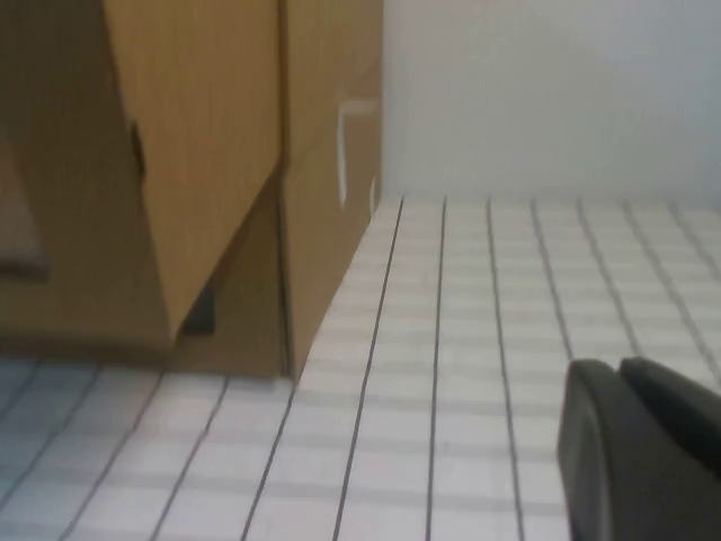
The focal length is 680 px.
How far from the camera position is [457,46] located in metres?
0.747

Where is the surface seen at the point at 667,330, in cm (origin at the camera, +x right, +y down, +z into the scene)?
(25.4, 4.2, 55.2)

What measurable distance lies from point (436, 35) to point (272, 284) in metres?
0.406

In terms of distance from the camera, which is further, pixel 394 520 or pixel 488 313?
pixel 488 313

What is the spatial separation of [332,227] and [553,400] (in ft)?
0.749

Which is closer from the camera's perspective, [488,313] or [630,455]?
[630,455]

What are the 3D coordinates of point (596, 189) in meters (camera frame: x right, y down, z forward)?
(0.282, -0.102, 0.790)

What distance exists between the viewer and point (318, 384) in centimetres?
50.1

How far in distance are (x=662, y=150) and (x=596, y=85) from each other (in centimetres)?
10.7

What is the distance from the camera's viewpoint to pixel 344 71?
22.22 inches

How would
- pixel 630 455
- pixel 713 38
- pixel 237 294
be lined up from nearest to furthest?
pixel 630 455, pixel 237 294, pixel 713 38

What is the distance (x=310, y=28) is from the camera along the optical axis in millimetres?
454

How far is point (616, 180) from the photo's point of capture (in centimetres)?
78.2

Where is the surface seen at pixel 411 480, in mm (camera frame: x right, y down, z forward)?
(36, 121, 406)

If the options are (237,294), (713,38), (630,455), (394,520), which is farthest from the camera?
(713,38)

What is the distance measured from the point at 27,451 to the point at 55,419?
0.108 ft

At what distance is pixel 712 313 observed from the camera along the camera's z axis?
0.573 metres

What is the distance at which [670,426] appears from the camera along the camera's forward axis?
82 mm

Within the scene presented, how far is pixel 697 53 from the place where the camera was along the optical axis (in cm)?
71.4

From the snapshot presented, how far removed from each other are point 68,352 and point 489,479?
0.332m

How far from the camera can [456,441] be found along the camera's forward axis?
43.7 cm

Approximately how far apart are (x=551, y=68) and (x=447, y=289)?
0.951 ft

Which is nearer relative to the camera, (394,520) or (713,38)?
(394,520)
